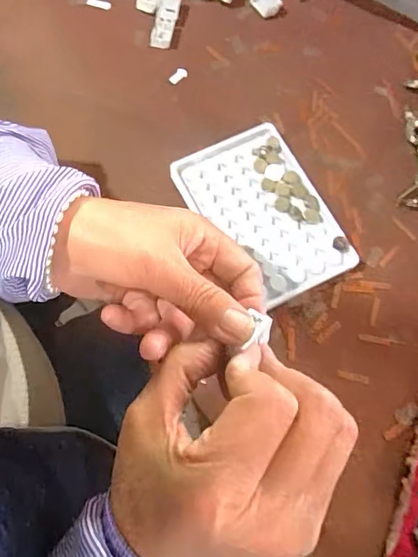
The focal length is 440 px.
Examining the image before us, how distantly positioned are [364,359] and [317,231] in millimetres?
96

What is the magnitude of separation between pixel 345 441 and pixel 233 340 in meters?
0.059

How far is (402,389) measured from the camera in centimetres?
35.7

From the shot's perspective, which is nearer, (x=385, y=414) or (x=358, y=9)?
(x=385, y=414)

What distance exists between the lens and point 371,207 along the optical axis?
0.380 meters

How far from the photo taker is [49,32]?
14.36 inches

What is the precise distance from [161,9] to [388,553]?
0.445 m

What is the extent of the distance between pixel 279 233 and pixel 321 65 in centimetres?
17.6

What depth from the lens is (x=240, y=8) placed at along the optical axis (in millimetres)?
394

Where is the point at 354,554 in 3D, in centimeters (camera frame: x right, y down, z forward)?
(8.2, 16.3, 33.7)

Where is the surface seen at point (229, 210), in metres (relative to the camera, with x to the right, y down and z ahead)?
(0.011, -0.060, 0.346)

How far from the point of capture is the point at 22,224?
0.217 meters

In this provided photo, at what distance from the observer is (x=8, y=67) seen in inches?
13.81

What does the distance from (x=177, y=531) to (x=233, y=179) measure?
9.38 inches

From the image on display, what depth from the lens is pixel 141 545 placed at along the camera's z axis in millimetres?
219

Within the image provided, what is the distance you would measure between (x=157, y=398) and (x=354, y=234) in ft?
0.743

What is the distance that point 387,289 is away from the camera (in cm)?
37.0

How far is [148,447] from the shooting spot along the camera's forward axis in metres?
0.217

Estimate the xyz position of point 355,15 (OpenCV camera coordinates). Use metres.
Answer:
(0.138, -0.266, 0.419)
